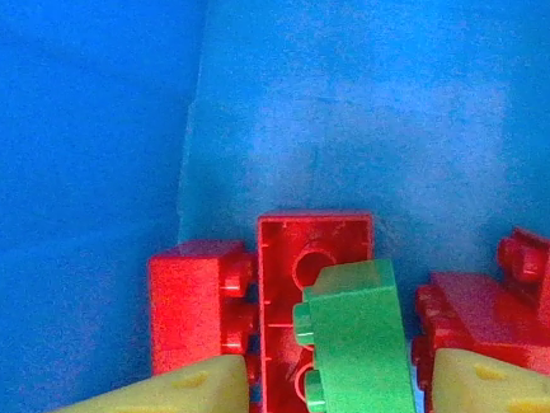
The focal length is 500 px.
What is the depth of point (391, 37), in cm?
15.4
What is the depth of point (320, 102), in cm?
15.6
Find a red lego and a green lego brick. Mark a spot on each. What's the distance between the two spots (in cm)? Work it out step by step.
Red lego: pixel (299, 242), depth ≈ 14.2 cm
Green lego brick: pixel (347, 315), depth ≈ 10.4 cm
Offset across the image ≈ 1.7 cm
Depth offset = 14.2 - 10.4 = 3.8 cm
Total distance = sqrt(offset across the image^2 + depth offset^2) = sqrt(1.7^2 + 3.8^2) = 4.2 cm
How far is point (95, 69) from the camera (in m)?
0.103
